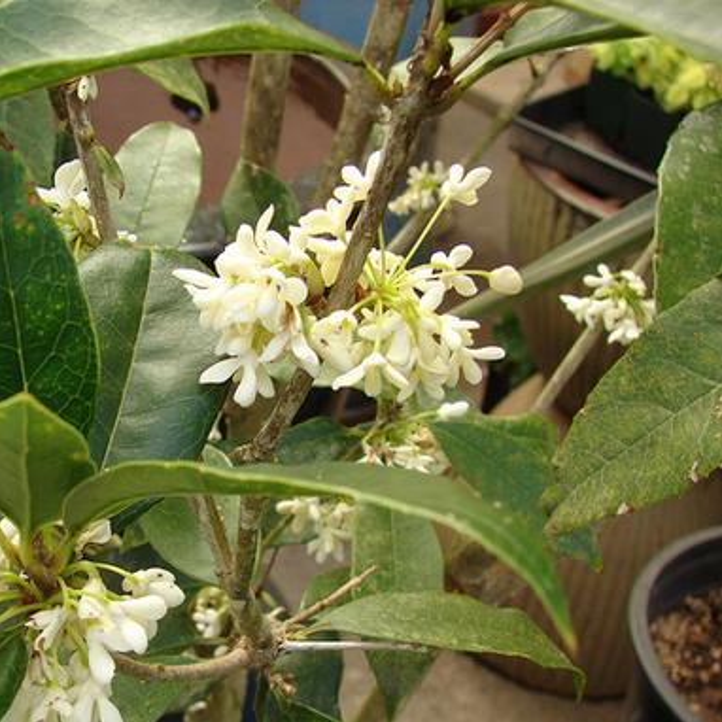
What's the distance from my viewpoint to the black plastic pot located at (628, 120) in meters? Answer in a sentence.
It's about 1.180 m away.
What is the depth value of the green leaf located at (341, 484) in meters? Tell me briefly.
About 0.357 m.
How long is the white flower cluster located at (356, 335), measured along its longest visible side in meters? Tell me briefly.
Roughly 0.071 m.
